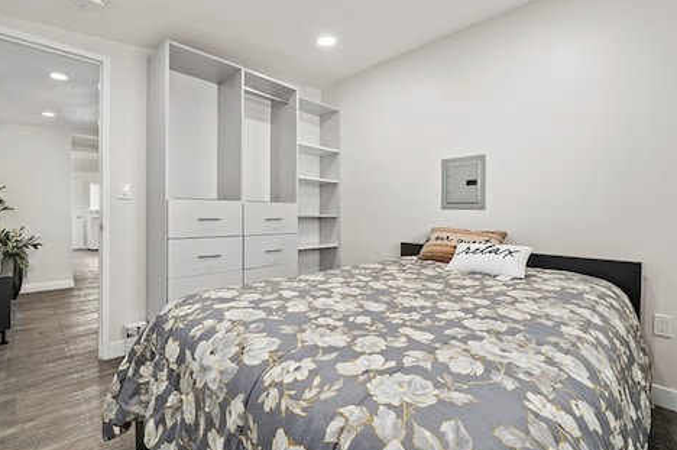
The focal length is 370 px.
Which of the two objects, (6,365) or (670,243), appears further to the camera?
(6,365)

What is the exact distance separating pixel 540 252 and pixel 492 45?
1.47 meters

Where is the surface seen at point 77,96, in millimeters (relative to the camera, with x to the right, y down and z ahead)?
(-2831, -1397, 4058)

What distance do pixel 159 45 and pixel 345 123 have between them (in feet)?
5.59

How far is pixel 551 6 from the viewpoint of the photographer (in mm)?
2315

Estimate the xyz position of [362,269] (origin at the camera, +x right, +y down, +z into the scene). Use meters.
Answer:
(0.14, 0.27, 2.20)

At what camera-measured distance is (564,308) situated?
1.32m

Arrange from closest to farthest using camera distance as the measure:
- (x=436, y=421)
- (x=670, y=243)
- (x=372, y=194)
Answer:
(x=436, y=421)
(x=670, y=243)
(x=372, y=194)

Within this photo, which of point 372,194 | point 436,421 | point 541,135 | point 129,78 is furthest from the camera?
point 372,194

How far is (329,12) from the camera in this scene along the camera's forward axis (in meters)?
2.46

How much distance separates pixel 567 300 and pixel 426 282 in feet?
1.98

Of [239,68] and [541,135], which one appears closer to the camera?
[541,135]

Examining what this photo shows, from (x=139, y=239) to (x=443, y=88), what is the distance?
262 centimetres

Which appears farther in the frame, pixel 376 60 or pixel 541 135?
pixel 376 60

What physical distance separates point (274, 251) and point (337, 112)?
5.23 feet

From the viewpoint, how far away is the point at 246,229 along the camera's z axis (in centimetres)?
298

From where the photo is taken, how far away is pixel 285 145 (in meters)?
3.49

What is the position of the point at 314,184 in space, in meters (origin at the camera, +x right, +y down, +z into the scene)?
(-0.25, -0.43, 3.93)

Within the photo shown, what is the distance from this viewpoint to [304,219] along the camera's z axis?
12.8 feet

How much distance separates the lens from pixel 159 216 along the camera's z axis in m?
2.66

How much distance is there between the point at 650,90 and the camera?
1.96 meters

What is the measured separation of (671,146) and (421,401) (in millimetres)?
2112

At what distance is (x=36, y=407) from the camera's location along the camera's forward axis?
2031mm
